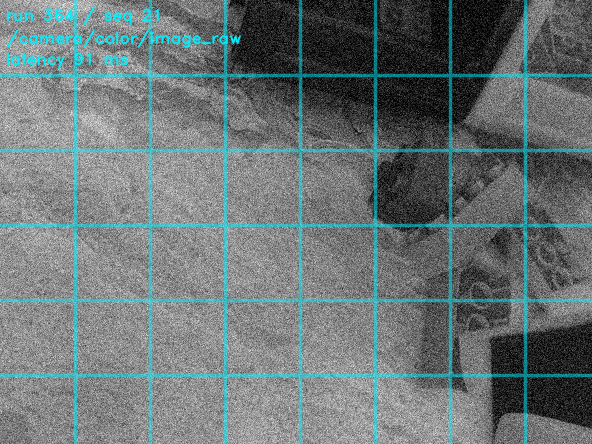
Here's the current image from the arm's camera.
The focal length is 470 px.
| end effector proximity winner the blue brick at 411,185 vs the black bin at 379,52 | The blue brick. |
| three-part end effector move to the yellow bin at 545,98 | Right 0.143m, up 0.048m, forward 0.177m. |
